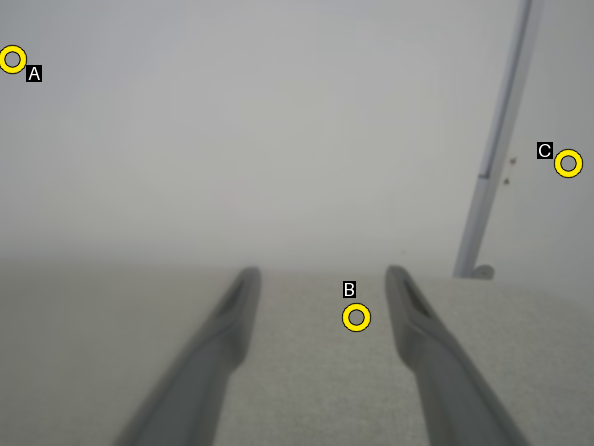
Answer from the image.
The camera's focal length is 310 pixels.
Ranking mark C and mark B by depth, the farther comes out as mark C.
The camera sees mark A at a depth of 50 cm.
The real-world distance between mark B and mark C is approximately 52 cm.
